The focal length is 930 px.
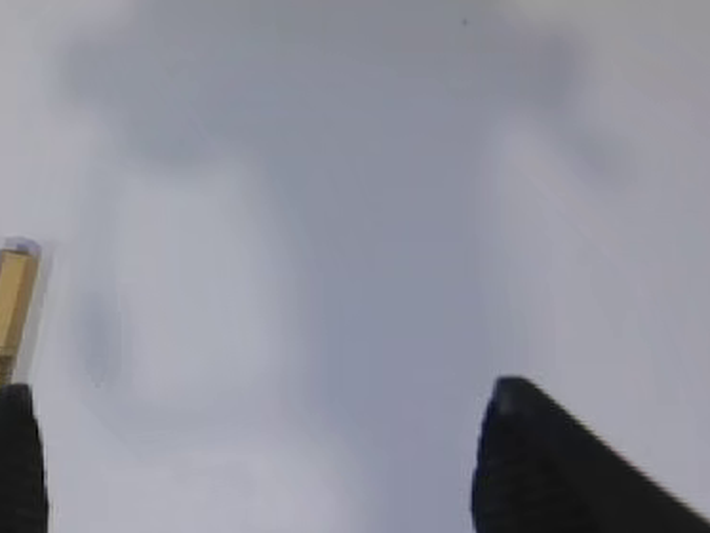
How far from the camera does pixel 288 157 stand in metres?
0.304

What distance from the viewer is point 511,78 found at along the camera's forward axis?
31.0 centimetres

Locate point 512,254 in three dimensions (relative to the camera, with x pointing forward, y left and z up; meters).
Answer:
(0.313, -0.051, 0.004)

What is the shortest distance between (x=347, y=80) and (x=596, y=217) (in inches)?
3.66

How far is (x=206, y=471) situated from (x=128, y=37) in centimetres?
14.4

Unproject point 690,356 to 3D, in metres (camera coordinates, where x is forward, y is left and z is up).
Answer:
(0.320, -0.108, -0.029)

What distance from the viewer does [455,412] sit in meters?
0.313

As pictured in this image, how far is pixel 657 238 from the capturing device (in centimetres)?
31.7

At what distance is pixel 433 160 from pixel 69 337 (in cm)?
13.2

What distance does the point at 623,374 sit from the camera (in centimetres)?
31.8

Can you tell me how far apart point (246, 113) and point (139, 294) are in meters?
0.069

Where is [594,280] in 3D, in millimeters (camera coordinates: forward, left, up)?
(316, -78, -4)

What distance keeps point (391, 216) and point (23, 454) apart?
212 millimetres

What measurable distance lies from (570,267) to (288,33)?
0.120 meters

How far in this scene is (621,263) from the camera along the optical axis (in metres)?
0.316

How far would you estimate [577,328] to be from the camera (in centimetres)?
31.6

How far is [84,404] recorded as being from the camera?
30.2 cm

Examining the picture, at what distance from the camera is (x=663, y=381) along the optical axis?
1.047ft
